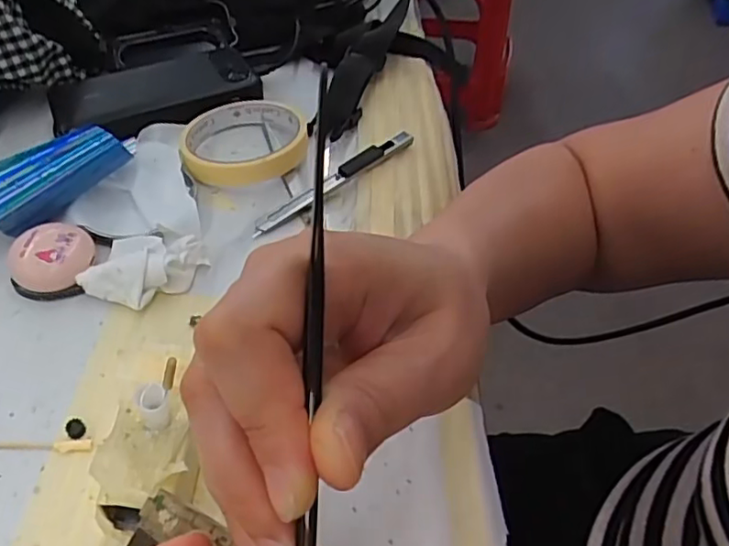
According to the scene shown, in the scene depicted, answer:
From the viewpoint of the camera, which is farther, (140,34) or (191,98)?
(140,34)

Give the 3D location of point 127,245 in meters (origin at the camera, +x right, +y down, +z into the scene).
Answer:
(-0.142, -0.017, 0.348)

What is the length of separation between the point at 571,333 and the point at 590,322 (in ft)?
0.055

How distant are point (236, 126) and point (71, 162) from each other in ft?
0.463

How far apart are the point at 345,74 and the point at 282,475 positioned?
39.3cm

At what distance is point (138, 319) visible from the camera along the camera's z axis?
31.7 cm

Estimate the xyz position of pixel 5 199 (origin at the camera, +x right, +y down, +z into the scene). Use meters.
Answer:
(-0.215, -0.045, 0.334)

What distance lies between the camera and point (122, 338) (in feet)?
1.004

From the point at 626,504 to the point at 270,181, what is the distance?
0.280 meters

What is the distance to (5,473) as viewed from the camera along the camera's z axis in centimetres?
24.7

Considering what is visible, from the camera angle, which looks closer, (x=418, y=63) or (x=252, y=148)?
(x=252, y=148)

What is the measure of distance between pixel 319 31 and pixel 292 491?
47.6 centimetres

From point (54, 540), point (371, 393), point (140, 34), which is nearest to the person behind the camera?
point (371, 393)

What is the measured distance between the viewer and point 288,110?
1.435 ft

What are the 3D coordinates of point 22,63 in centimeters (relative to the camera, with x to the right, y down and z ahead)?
(-25.5, -15.8, 42.4)

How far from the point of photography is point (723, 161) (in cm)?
29.1

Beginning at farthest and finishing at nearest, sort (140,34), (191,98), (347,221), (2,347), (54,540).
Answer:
(140,34)
(191,98)
(347,221)
(2,347)
(54,540)

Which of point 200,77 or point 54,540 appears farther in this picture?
point 200,77

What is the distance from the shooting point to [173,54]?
49.7cm

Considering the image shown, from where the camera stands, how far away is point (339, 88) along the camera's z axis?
0.461m

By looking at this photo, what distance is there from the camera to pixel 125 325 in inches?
12.31

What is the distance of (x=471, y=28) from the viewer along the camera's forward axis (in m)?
2.352
